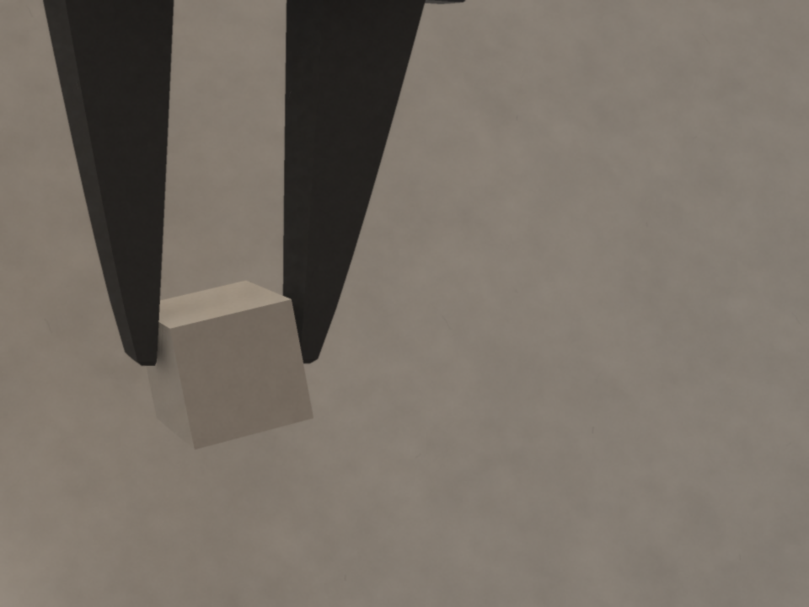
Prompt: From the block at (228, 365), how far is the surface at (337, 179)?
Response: 43 mm.

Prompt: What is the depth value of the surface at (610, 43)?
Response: 1689 mm.

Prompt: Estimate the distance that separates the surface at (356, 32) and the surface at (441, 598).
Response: 1020 mm.

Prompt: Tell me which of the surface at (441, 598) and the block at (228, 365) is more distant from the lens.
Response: The surface at (441, 598).

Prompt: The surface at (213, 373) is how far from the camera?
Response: 333 mm.

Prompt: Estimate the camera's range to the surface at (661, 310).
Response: 1523 mm.

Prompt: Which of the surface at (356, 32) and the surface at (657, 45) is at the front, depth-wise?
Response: The surface at (356, 32).

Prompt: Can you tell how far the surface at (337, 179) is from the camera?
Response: 344 mm.

